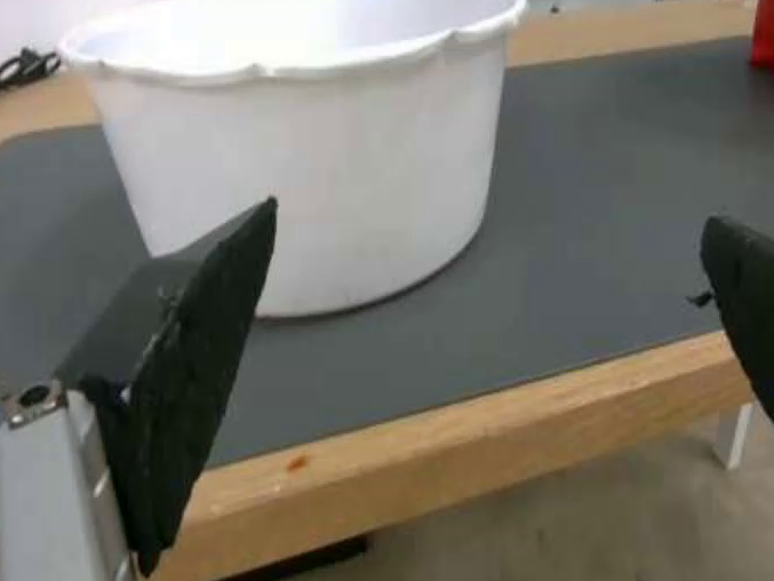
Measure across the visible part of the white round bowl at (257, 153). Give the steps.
Actual size ≈ 18.0 cm
Endpoints: (119, 173), (498, 119)
Size in pixels = sqrt((498 - 119)^2 + (173 - 119)^2) = 383 px
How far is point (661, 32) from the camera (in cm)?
71.8
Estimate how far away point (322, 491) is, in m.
0.186
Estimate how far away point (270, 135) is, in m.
0.216
